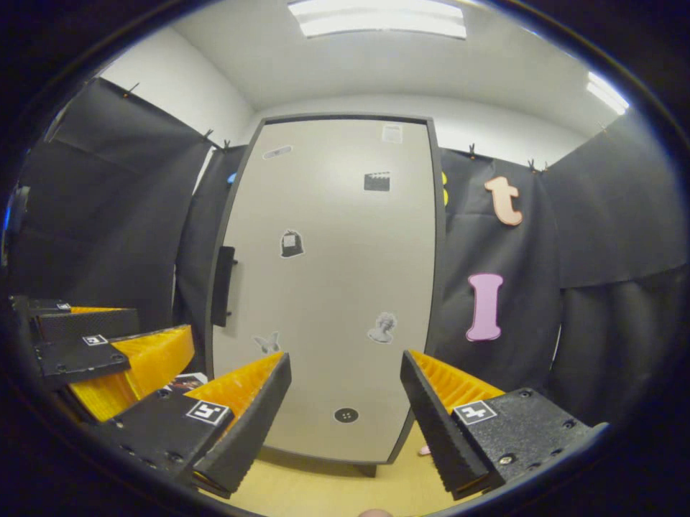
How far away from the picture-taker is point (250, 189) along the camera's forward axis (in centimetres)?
40.3

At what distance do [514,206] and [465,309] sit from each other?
0.563 metres

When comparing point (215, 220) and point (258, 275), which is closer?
point (258, 275)

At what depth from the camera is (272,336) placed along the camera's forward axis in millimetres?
341

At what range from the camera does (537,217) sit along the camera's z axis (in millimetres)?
761

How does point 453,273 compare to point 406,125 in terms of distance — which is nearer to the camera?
point 406,125

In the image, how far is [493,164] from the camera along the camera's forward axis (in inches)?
33.42

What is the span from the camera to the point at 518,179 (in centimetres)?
80.9

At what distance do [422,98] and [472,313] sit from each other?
79.08 inches

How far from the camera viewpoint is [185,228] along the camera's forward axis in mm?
1028

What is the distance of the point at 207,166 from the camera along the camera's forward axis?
1144 millimetres

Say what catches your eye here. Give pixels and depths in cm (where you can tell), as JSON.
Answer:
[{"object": "black vertical handle", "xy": [225, 286], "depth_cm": 33.2}, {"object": "light wooden table", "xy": [313, 488]}, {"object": "tall cabinet", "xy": [327, 287], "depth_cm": 34.4}]

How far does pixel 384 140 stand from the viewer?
387mm

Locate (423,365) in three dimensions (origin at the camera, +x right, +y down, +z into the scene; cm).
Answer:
(4.7, 7.2, 11.8)

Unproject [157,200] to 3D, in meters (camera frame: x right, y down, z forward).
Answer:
(-0.921, -0.331, 0.820)

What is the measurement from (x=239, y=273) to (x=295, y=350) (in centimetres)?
17.5

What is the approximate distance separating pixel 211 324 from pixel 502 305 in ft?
3.097

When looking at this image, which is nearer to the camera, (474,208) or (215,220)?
(474,208)
